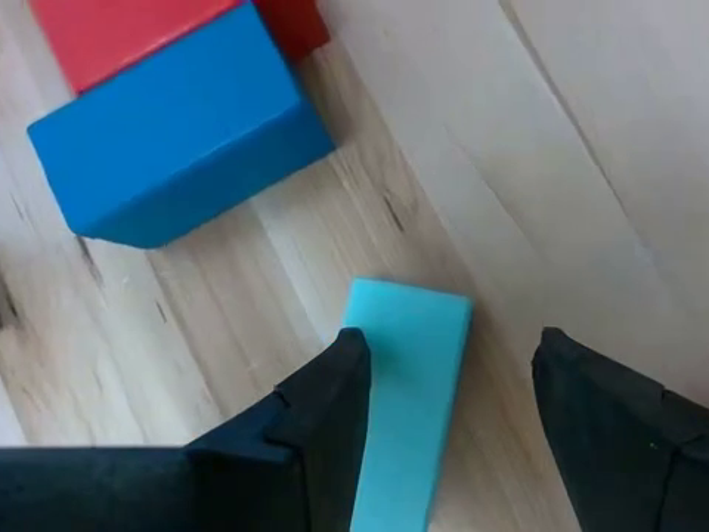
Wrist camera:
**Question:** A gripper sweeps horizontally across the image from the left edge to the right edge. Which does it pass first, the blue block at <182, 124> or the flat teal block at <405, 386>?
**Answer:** the blue block

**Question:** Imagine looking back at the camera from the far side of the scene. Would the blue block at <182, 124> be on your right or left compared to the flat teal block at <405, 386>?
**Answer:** right

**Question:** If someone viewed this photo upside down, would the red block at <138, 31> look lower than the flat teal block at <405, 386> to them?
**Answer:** yes

